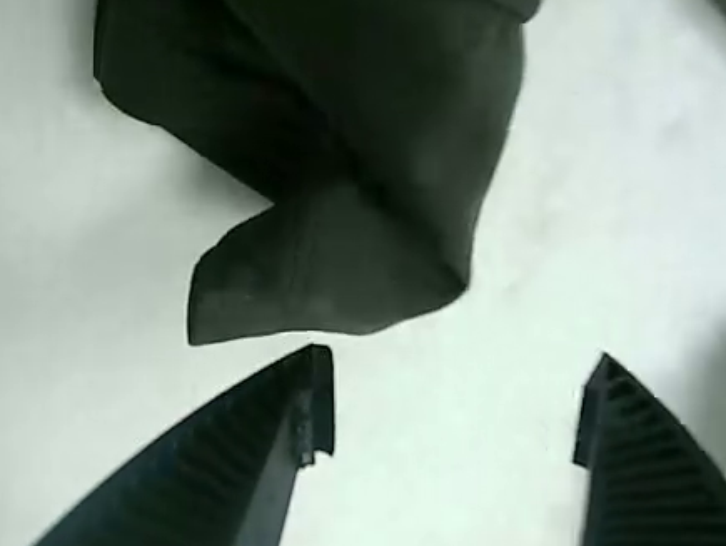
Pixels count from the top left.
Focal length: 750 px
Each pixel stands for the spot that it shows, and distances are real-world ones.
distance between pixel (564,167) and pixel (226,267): 8.0 cm
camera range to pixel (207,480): 9.7 cm
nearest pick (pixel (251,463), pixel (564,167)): pixel (251,463)
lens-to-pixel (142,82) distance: 14.8 cm
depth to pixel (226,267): 13.9 cm
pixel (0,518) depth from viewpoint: 17.4 cm
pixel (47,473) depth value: 17.3 cm
